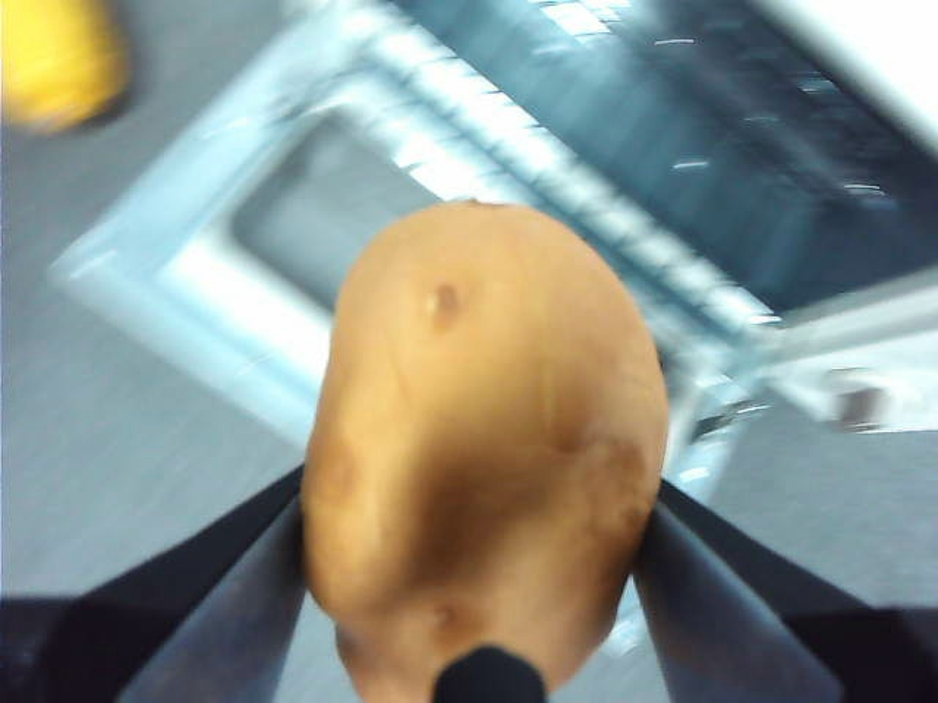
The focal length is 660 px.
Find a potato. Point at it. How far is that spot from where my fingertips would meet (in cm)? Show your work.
Where the fingertips would meet: pixel (480, 477), depth ~ 13.4 cm
Potato: pixel (484, 475), depth ~ 8.7 cm
Ahead = object depth - fingertip depth = 8.7 - 13.4 = -4.7 cm
Right of the fingertips ~ 0.1 cm
Down from the fingertips ~ -0.9 cm
Total distance = sqrt(ahead**2 + right**2 + down**2) = sqrt((-4.7)**2 + 0.1**2 + (-0.9)**2) = 4.8 cm
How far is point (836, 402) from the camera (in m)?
0.320
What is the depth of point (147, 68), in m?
0.328
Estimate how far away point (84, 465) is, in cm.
29.5
